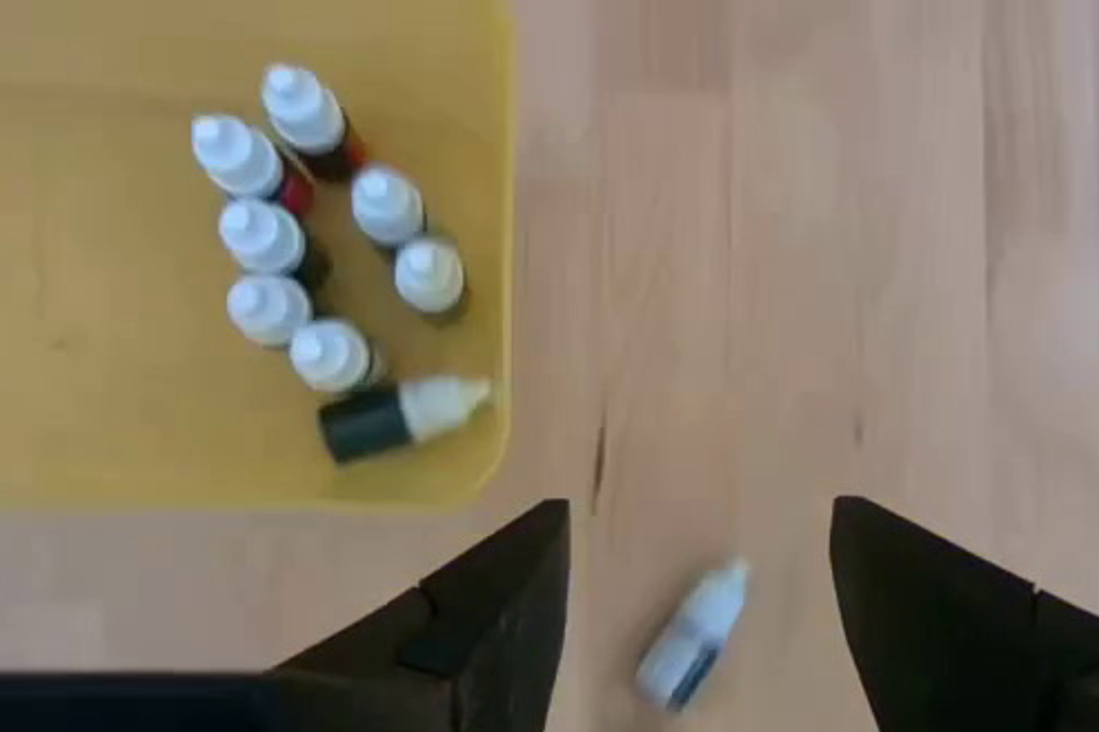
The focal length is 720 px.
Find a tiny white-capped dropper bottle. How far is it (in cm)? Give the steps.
Pixel: (677, 664)
Edges: (651, 700), (747, 566)
Apparent size = sqrt((747 - 651)**2 + (700 - 566)**2) = 165 px
Physical size ~ 5.0 cm
Depth = focal length * physical size / apparent size = 720 * 5.0 / 165 = 21.8 cm
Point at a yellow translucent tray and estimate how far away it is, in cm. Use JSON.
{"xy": [110, 403], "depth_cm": 21.4}
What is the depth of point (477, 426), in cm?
23.0
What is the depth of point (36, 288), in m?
0.213
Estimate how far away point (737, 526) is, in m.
0.240
